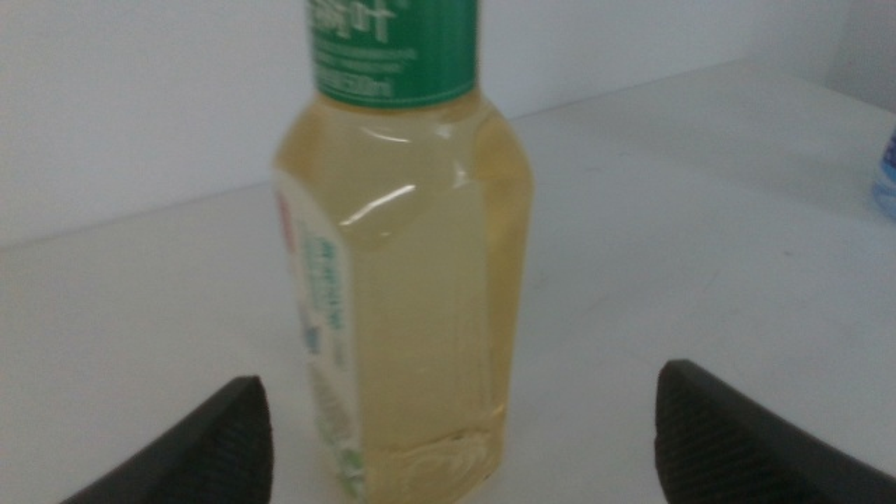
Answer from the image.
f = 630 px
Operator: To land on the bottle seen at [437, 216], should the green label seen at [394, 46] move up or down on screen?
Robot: down
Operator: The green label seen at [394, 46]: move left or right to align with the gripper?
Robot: right
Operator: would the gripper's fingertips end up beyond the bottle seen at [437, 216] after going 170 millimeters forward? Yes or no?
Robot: yes
